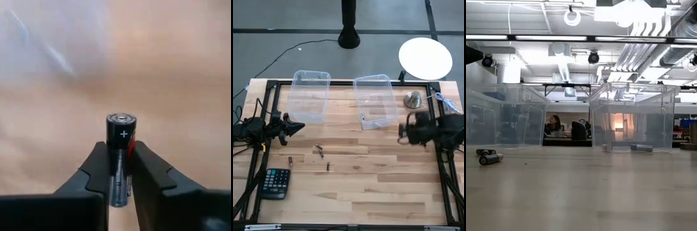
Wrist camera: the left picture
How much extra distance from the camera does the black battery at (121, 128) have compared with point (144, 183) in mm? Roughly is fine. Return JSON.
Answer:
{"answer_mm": 21}
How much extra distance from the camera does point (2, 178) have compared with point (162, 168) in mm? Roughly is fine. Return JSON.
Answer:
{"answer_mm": 219}
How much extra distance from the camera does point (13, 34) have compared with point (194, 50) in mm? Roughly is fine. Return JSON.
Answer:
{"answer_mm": 71}
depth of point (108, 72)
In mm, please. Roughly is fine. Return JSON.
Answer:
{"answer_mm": 265}
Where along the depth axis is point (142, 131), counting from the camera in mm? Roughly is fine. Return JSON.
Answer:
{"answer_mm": 248}
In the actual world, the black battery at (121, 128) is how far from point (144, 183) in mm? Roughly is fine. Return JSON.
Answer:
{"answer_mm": 28}
